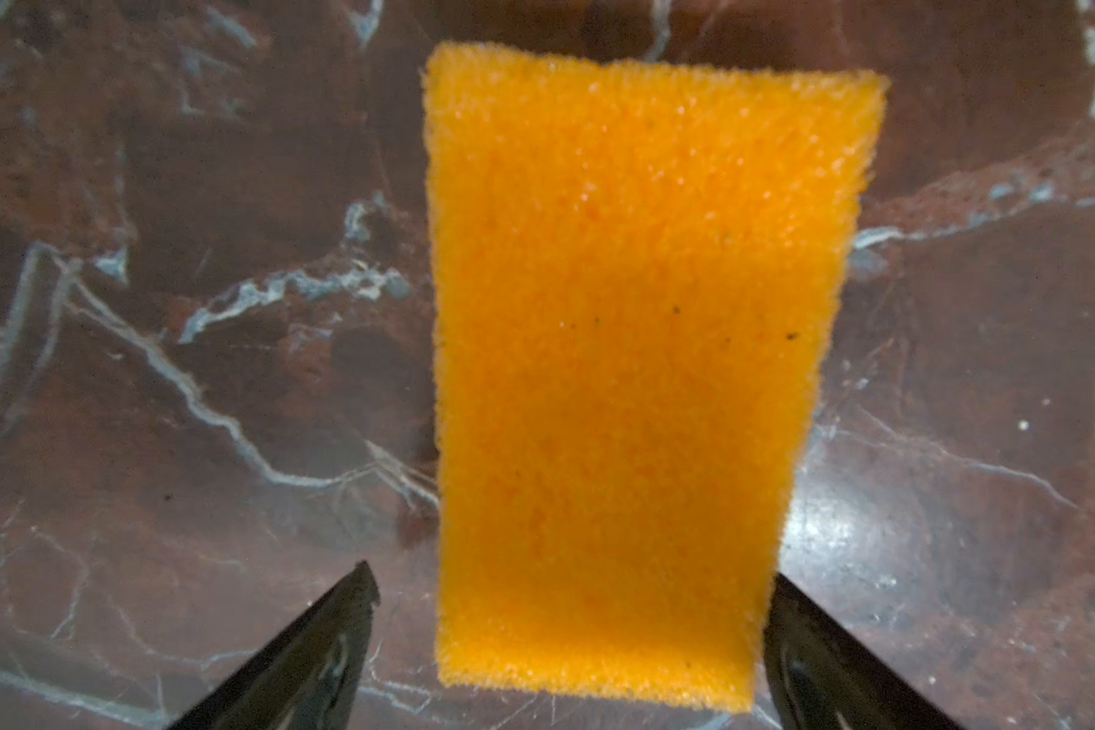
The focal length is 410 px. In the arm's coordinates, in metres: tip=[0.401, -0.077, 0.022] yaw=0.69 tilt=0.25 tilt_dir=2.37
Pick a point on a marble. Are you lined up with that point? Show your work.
Marble: at (171, 315)
Going straight down, the gripper lands at: (562, 594)
Offset right in the picture ~ -0.089 m
Offset up in the picture ~ 0.060 m
Picture right, in the arm's axes = (cos(yaw), sin(yaw)) = (cos(0.69), sin(0.69)) = (0.771, 0.637)
Picture up, in the arm's axes = (-sin(yaw), cos(yaw)) = (-0.637, 0.771)
Move = offset right * picture right + offset up * picture up = -0.089 * (0.771, 0.637) + 0.060 * (-0.637, 0.771) = (-0.107, -0.010) m
Target = tip + move = (0.401, -0.077) + (-0.107, -0.010) = (0.294, -0.087) m
Length of the move = sqrt((-0.107)**2 + (-0.010)**2) = 0.107 m
Lined up (within 0.02 m)? 0.107 >= 0.02, so no
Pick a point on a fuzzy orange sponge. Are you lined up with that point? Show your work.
Fuzzy orange sponge: at (612, 348)
Going straight down, the gripper lands at: (562, 594)
Offset right in the picture ~ 0.009 m
Offset up in the picture ~ 0.058 m
Picture right, in the arm's axes = (cos(yaw), sin(yaw)) = (cos(0.69), sin(0.69)) = (0.771, 0.637)
Picture up, in the arm's axes = (-sin(yaw), cos(yaw)) = (-0.637, 0.771)
Move = offset right * picture right + offset up * picture up = 0.009 * (0.771, 0.637) + 0.058 * (-0.637, 0.771) = (-0.030, 0.050) m
Target = tip + move = (0.401, -0.077) + (-0.030, 0.050) = (0.371, -0.027) m
Length of the move = sqrt((-0.030)**2 + 0.050**2) = 0.058 m
Lined up (within 0.02 m)? 0.058 >= 0.02, so no
